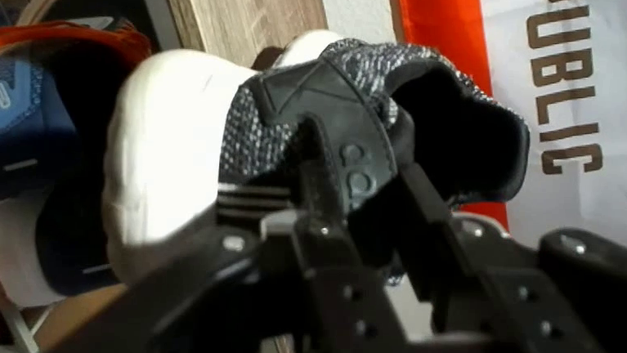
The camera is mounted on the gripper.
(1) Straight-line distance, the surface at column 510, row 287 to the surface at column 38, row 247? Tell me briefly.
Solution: Close to 35.1 cm.
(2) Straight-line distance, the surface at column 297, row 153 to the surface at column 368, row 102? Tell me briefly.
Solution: Close to 2.5 cm.
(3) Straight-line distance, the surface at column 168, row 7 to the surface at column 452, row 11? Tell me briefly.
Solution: Close to 66.0 cm.
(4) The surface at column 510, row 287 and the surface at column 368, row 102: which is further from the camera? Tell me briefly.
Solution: My answer is the surface at column 368, row 102.
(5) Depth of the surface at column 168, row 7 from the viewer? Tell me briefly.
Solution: Estimated at 27.5 cm.
